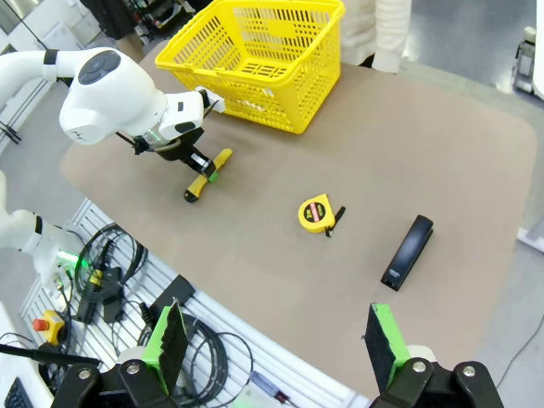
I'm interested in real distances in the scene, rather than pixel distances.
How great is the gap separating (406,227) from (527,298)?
1074mm

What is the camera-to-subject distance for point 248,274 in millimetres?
613

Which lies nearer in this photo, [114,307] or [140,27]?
[114,307]

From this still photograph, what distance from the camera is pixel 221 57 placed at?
0.76m

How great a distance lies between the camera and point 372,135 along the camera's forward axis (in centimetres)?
62.6

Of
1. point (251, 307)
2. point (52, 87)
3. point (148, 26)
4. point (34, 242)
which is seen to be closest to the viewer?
point (251, 307)

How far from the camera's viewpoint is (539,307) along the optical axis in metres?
1.04

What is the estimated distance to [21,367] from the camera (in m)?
0.69

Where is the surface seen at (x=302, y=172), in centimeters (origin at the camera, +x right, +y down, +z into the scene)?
(6.0, -6.1, 66.2)

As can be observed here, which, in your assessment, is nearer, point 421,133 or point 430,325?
point 430,325

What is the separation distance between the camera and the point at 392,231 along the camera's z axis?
53.0 cm

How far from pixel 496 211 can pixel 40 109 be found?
436.6 cm

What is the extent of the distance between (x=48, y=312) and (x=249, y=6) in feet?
3.03

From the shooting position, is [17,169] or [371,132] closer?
[371,132]

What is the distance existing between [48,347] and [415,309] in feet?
2.87

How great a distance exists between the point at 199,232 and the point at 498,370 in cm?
125.7

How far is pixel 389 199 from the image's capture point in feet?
1.83

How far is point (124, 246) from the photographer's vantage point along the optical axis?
791mm

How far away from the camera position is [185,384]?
604 mm

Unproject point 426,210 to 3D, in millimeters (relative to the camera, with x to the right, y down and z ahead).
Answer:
(256, 9, 520)

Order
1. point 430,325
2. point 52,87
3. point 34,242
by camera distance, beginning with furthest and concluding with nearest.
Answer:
point 52,87, point 34,242, point 430,325

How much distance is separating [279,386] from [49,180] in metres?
2.66

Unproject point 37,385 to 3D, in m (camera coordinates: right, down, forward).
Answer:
(-0.625, 0.480, 0.650)
